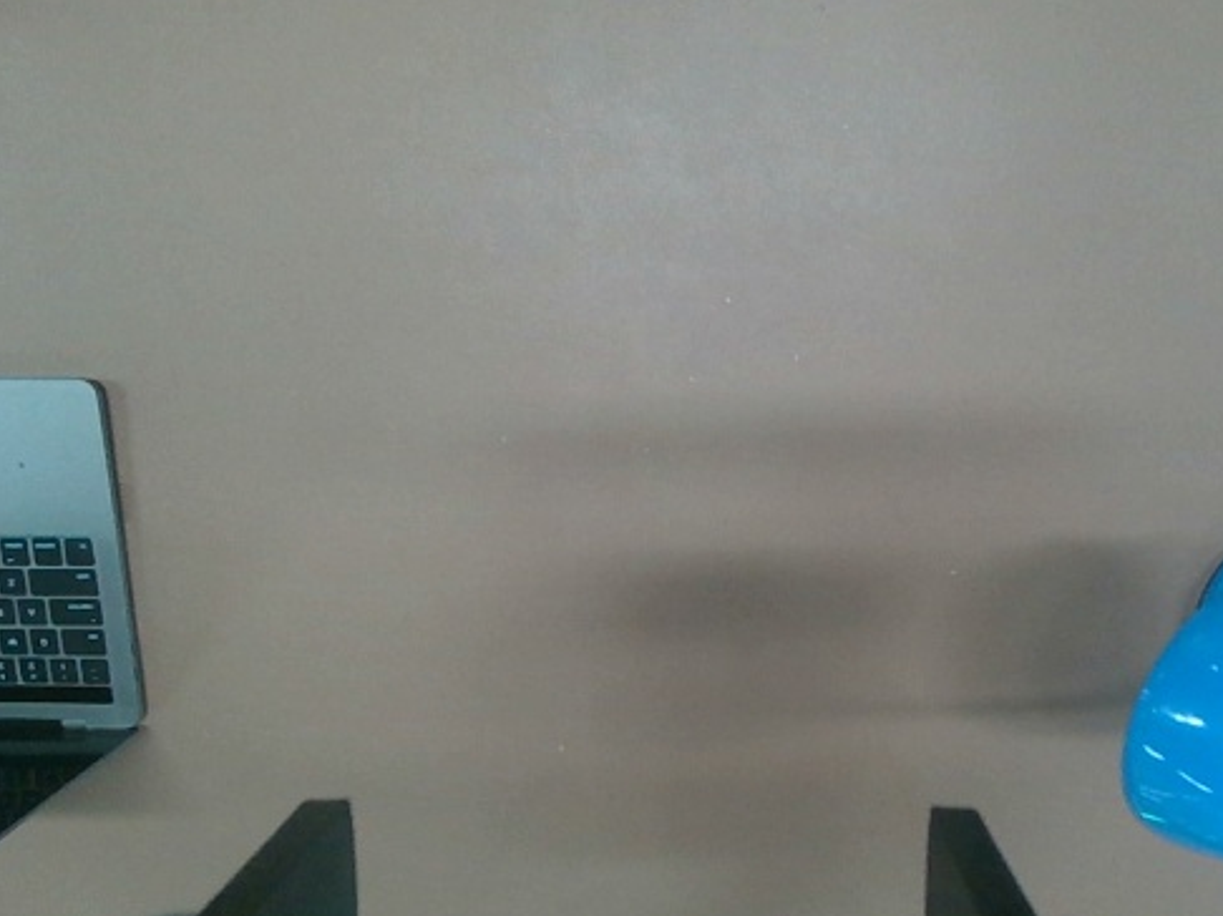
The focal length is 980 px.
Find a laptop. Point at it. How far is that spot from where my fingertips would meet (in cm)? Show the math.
Where the fingertips would meet: at (651, 829), depth ~ 16.4 cm
Laptop: at (23, 685), depth ~ 57.7 cm
Forward = object depth - fingertip depth = 57.7 - 16.4 = 41.3 cm
Right of the fingertips ~ -40.3 cm
Down from the fingertips ~ 6.7 cm
Distance = sqrt(forward**2 + right**2 + down**2) = sqrt(41.3**2 + (-40.3)**2 + 6.7**2) = 58.1 cm
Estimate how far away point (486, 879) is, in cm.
60.5
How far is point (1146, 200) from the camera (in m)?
0.520
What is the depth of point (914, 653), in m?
0.572
